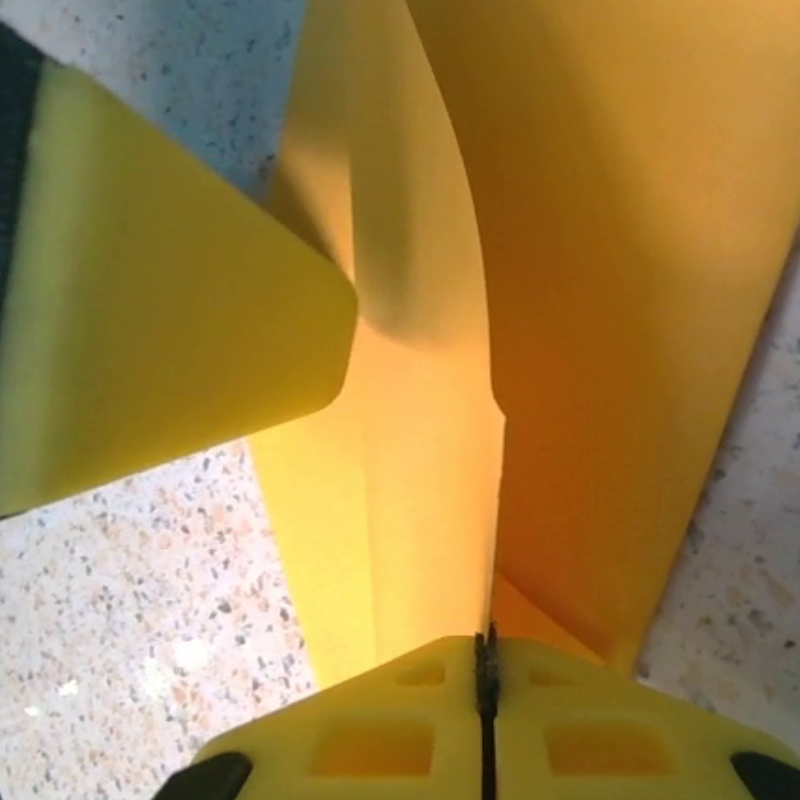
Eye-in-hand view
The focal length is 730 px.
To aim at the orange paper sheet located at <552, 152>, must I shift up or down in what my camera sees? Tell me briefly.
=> Move the hand up.
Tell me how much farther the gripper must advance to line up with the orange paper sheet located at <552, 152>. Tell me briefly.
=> Still 37 mm.
